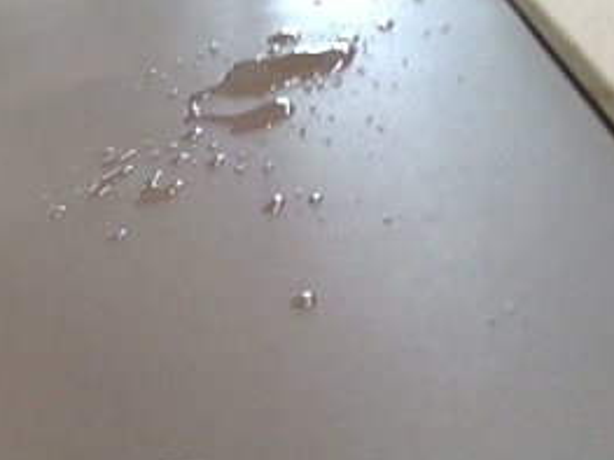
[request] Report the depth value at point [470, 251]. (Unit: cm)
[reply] 35.7
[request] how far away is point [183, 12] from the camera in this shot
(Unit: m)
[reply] 0.654
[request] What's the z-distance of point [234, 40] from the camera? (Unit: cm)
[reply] 58.5
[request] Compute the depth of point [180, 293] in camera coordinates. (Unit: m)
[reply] 0.361
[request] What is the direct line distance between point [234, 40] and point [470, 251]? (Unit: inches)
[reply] 11.2
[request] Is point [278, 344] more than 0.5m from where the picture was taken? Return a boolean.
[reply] False
